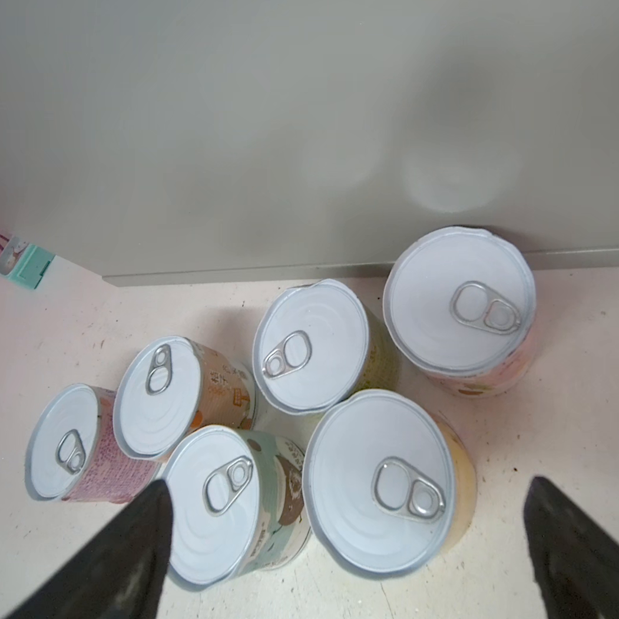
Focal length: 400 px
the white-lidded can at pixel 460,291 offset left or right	right: 2.5 in
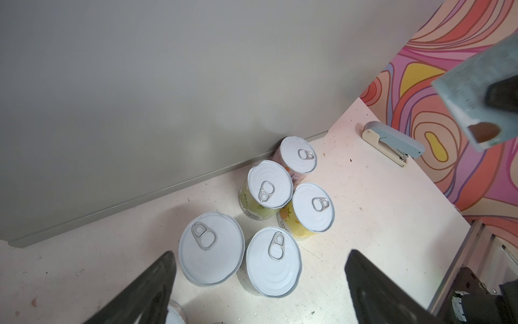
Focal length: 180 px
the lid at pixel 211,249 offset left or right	left: 2.2 in
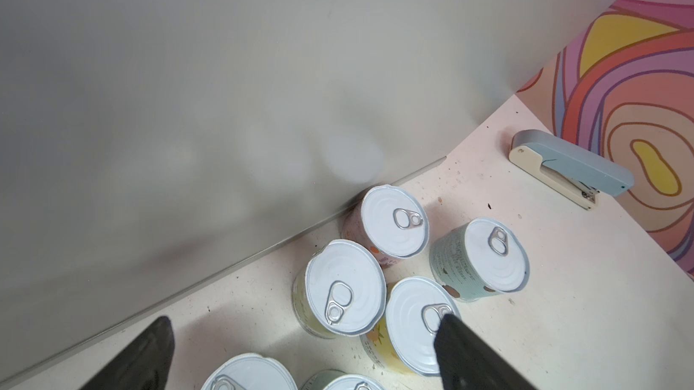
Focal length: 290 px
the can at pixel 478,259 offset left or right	right: 7.1 in
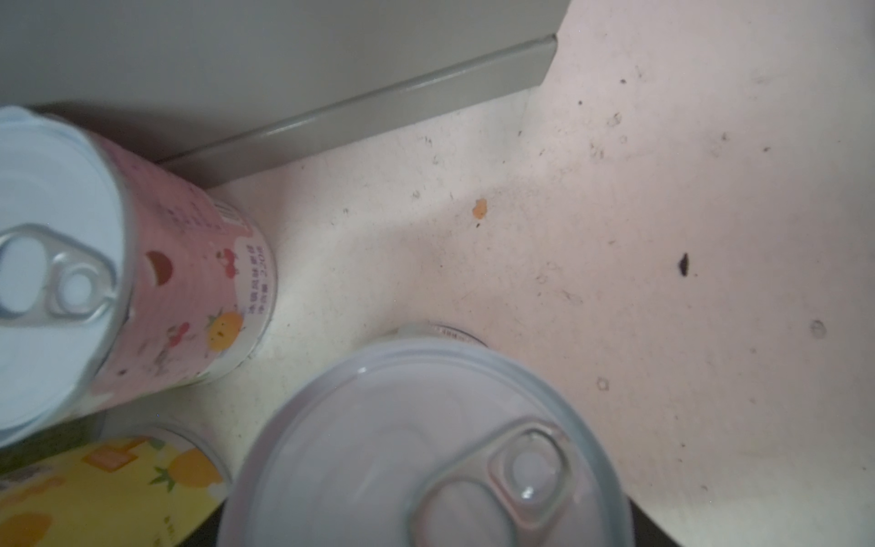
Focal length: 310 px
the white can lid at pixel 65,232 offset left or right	left: 3.2 in
